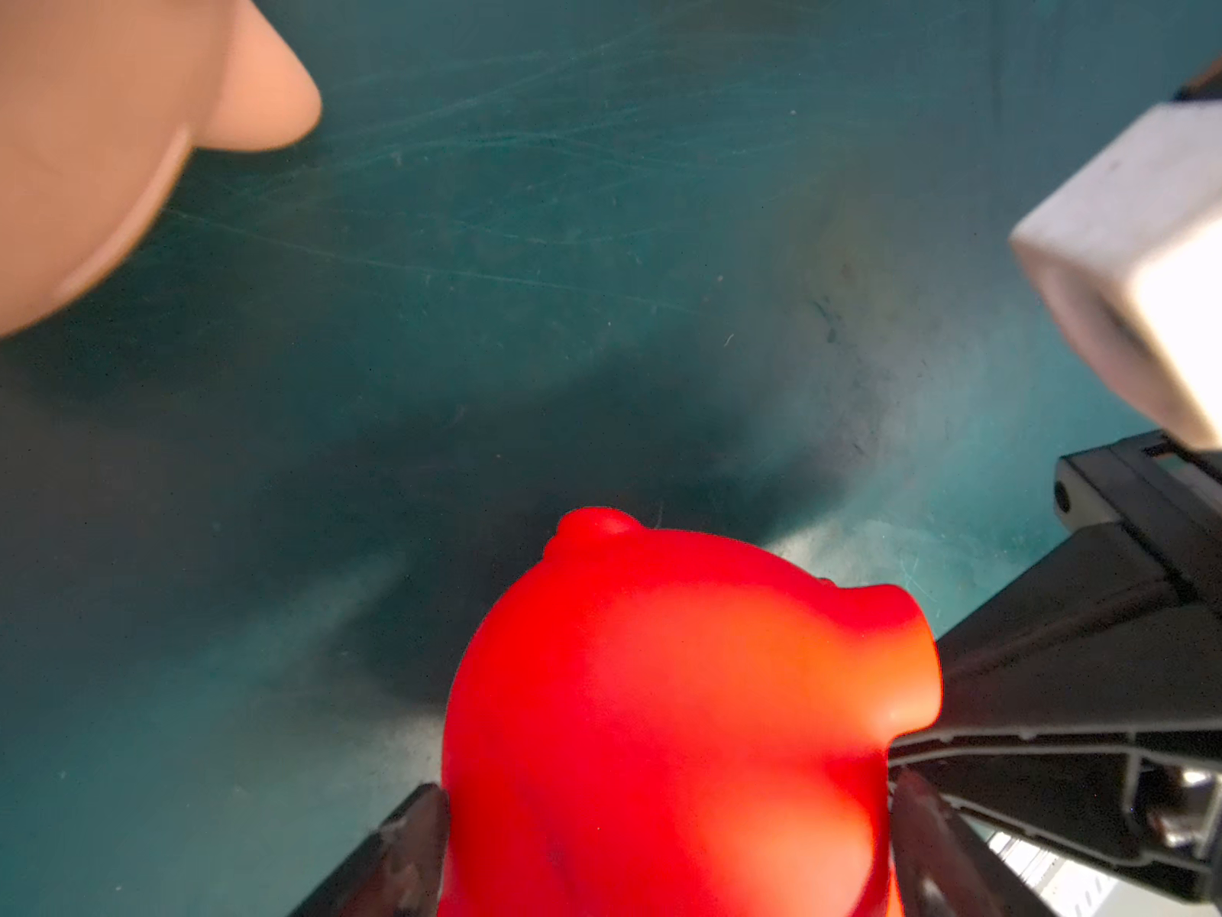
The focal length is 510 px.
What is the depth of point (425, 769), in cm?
15.2
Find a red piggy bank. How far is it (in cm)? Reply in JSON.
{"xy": [686, 695], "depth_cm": 8.8}
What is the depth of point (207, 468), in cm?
12.1
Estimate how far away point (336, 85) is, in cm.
12.0
